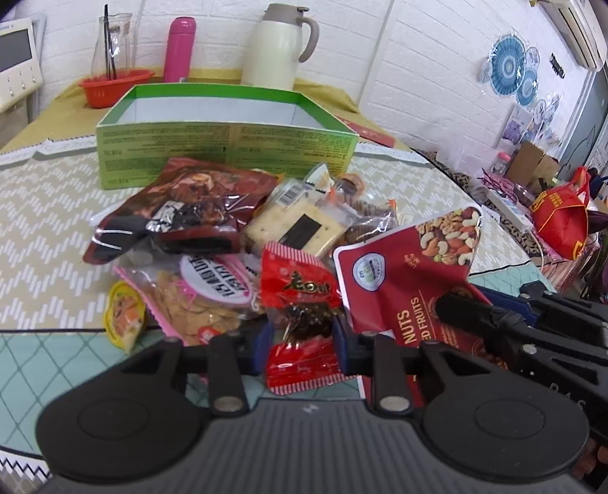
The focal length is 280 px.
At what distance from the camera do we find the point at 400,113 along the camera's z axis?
876 mm

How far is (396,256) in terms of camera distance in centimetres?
17.9

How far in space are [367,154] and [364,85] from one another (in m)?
0.459

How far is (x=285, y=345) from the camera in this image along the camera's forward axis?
0.442 ft

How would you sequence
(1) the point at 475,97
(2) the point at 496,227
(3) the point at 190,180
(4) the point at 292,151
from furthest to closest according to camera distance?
(1) the point at 475,97
(2) the point at 496,227
(4) the point at 292,151
(3) the point at 190,180

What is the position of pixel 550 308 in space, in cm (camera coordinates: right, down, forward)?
(15.4, 3.6, 13.3)

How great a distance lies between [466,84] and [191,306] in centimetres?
120.4

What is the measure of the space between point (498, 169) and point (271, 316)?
1550mm

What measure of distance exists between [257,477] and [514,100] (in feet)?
5.178

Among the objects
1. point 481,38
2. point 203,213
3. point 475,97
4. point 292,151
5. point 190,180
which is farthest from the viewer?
point 475,97

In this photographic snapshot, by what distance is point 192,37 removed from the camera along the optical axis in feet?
1.490

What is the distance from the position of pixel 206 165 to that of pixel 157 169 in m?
0.055

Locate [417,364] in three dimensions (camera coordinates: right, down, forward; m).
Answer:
(0.036, 0.039, 0.089)

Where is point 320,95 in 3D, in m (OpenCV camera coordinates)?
(0.019, -0.448, 0.715)

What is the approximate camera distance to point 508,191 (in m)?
0.998

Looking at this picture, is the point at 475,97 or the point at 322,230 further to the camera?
the point at 475,97

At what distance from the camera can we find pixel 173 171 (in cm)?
22.2

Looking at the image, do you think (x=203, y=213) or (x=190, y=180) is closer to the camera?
(x=203, y=213)

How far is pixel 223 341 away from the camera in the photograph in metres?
0.092

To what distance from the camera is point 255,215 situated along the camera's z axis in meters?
0.213

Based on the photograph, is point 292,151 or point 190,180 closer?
point 190,180

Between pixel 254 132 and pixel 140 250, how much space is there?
165 mm

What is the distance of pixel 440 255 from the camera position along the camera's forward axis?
0.163m
